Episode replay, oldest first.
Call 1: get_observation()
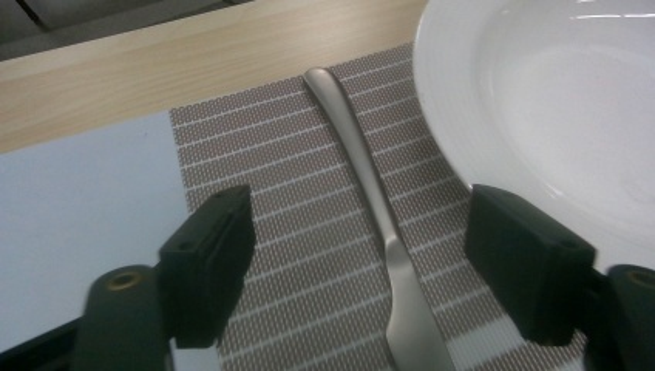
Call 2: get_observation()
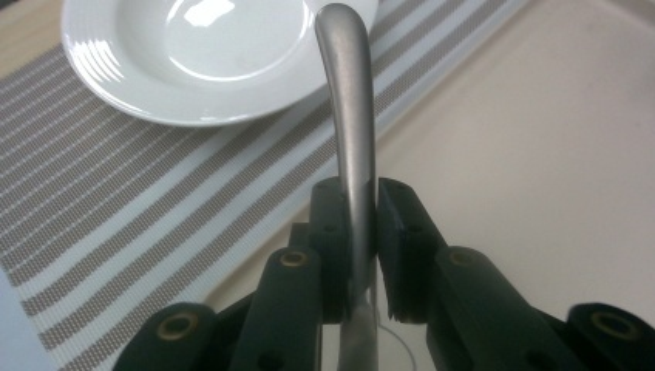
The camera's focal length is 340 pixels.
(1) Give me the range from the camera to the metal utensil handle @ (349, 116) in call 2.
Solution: 9.4 cm.
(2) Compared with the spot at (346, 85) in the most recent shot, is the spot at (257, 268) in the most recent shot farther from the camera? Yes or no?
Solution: Yes.
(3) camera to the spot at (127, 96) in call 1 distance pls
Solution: 20.9 cm.
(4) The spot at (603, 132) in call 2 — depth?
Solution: 21.6 cm.
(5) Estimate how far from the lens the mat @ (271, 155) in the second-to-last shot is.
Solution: 16.6 cm.
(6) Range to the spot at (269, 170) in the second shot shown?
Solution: 21.3 cm.
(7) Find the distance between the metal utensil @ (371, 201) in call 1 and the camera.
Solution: 15.4 cm.
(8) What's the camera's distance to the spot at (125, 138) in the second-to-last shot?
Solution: 17.1 cm.
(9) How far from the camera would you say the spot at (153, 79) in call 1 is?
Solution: 21.4 cm.
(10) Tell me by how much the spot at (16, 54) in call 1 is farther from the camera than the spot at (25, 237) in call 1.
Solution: 7.9 cm.
